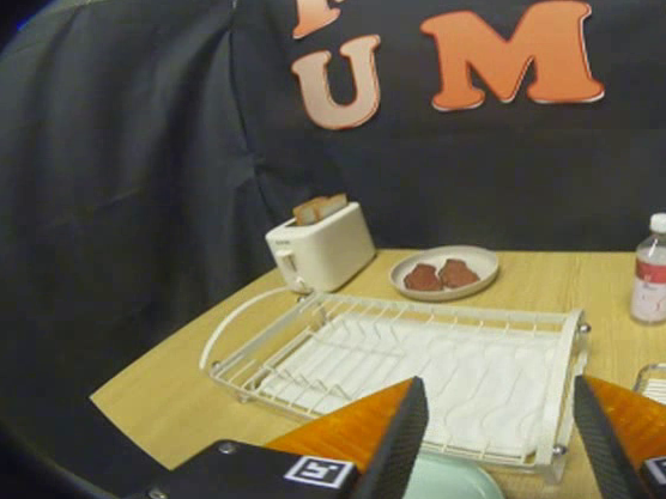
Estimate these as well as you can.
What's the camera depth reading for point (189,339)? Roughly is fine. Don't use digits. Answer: Thirty inches
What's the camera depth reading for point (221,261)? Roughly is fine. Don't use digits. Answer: Forty-six inches
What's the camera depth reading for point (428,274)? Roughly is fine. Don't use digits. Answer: Twenty-seven inches
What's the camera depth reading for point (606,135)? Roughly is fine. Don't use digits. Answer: Twenty-one inches
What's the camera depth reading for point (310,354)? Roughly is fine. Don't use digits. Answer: Twenty-two inches
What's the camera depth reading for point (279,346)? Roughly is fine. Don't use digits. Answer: Twenty-four inches
